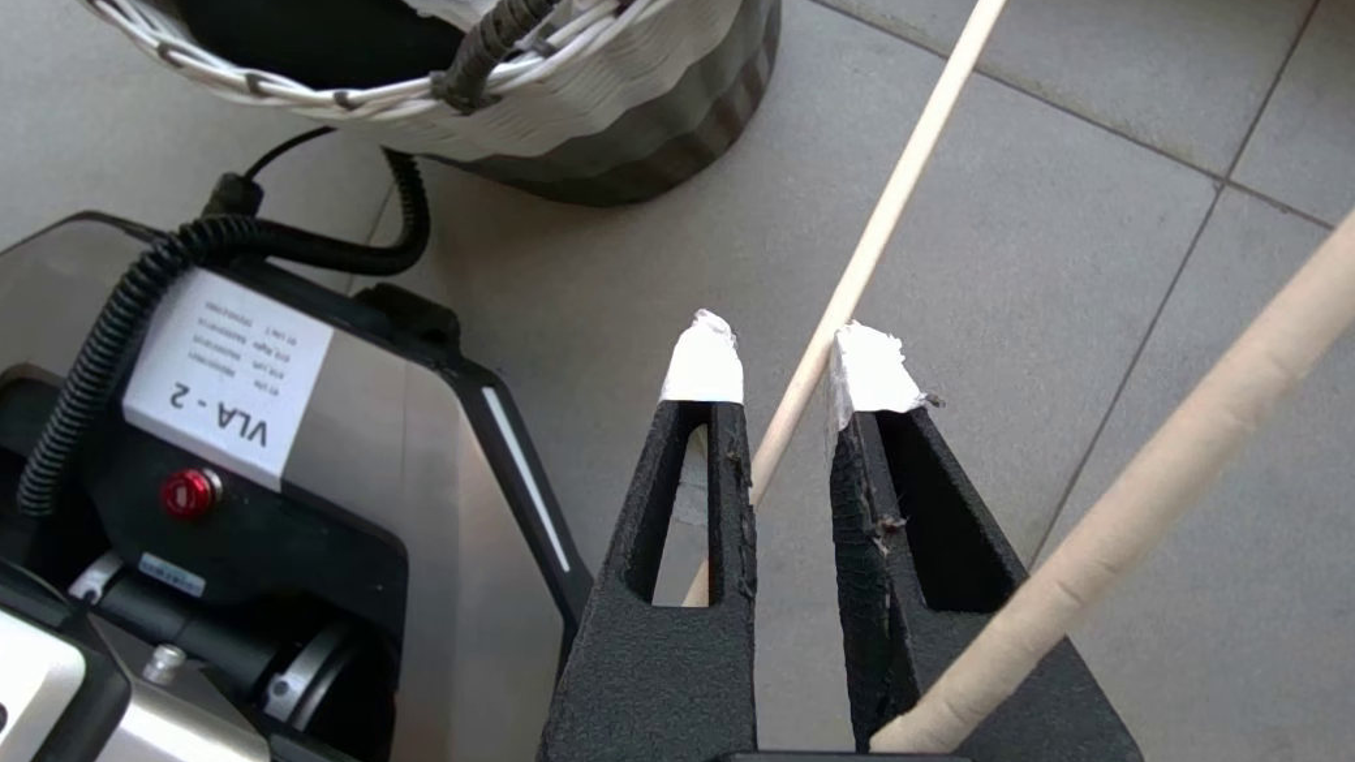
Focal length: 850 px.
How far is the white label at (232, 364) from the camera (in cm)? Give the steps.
Real span ~ 9.6 cm
Edges: (193, 452), (263, 296)
Apparent span = sqrt((263 - 193)**2 + (452 - 296)**2) = 171 px
Distance from the camera = focal length * real span / apparent span = 850 * 9.6 / 171 = 47.7 cm
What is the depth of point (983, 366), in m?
0.66
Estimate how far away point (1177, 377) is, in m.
0.65
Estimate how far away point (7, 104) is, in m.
0.75
